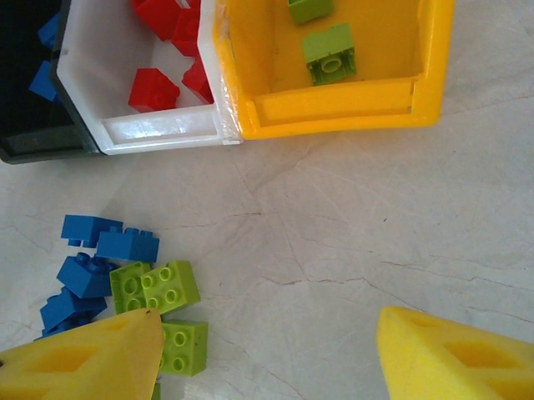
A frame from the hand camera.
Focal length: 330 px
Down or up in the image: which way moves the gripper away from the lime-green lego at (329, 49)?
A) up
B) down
B)
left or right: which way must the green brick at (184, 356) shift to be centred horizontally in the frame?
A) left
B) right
B)
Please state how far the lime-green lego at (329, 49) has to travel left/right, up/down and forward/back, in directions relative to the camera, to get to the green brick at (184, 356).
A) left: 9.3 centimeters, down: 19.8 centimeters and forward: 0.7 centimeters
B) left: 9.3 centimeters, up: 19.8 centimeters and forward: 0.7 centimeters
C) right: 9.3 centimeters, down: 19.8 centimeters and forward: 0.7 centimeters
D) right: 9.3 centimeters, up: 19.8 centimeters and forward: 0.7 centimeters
A)
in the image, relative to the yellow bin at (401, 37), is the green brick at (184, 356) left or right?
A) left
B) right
A)
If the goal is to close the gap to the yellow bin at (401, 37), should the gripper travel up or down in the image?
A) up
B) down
A)
